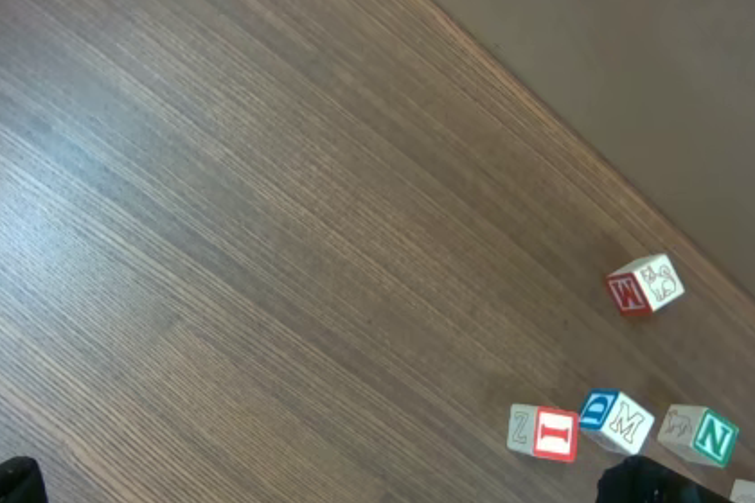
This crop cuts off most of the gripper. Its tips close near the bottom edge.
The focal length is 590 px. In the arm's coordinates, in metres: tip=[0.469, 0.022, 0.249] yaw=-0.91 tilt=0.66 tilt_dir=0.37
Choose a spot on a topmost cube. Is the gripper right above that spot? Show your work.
Topmost cube: pixel (646, 286)
Going straight down, the gripper lands at: (234, 409)
Error right in the picture ≈ 0.263 m
Error up in the picture ≈ 0.081 m
Picture right, in the arm's axes = (cos(yaw), sin(yaw)) = (cos(-0.91), sin(-0.91)) = (0.614, -0.790)
Picture up, in the arm's axes = (-sin(yaw), cos(yaw)) = (0.790, 0.614)
Move = error right * picture right + error up * picture up = 0.263 * (0.614, -0.790) + 0.081 * (0.790, 0.614) = (0.225, -0.158) m
Target = tip + move = (0.469, 0.022) + (0.225, -0.158) = (0.694, -0.136) m
Length of the move = sqrt(0.225^2 + (-0.158)^2) = 0.275 m
Lined up (within 0.02 m)? 0.275 >= 0.02, so no
